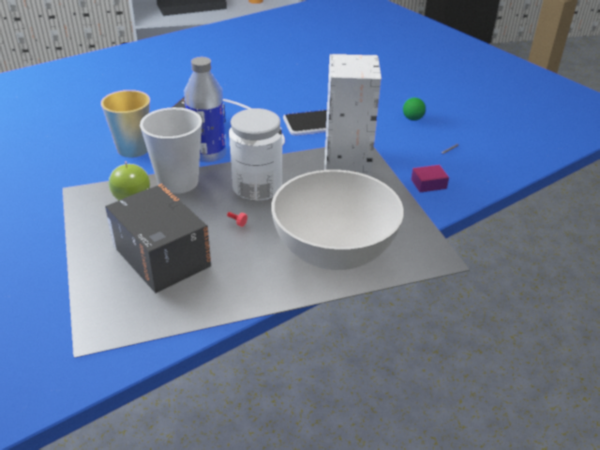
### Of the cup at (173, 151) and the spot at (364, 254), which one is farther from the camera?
cup at (173, 151)

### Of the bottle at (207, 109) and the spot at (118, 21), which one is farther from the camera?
spot at (118, 21)

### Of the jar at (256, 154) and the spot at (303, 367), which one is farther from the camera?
spot at (303, 367)

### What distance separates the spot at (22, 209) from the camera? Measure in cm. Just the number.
96.8

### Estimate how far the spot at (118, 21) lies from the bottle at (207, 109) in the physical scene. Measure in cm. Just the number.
245.5

